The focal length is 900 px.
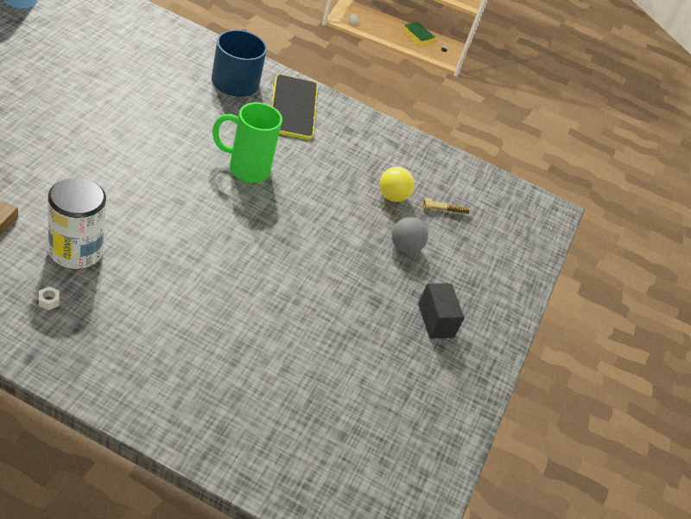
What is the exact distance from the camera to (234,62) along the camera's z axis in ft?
5.027

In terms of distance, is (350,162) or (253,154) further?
(350,162)

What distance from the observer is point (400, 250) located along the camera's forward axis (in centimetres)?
139.8

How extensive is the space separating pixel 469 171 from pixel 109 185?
2.033 feet

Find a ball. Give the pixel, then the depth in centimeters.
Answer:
(396,184), 145.1 centimeters

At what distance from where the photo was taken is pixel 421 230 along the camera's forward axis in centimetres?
138.2

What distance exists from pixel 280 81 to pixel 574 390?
1.228 meters

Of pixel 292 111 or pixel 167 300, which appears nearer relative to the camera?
pixel 167 300

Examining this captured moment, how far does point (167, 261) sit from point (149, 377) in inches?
7.93

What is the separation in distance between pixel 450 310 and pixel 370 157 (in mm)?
380

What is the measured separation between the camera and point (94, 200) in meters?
1.190

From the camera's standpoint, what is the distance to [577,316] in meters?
2.560

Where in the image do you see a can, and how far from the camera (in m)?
[76, 222], 1.175 m

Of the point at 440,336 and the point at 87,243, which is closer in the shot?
the point at 87,243

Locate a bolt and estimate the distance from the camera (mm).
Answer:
[444, 207], 1493 mm

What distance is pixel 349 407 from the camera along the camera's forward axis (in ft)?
3.923

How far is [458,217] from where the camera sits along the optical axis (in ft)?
4.932

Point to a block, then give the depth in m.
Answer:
(440, 310), 1.283 m

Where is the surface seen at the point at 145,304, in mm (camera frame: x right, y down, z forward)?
(-273, 61, 1233)

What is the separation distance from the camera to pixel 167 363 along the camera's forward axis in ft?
3.859

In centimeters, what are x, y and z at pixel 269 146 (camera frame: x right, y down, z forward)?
(-11.8, -17.4, 139.9)
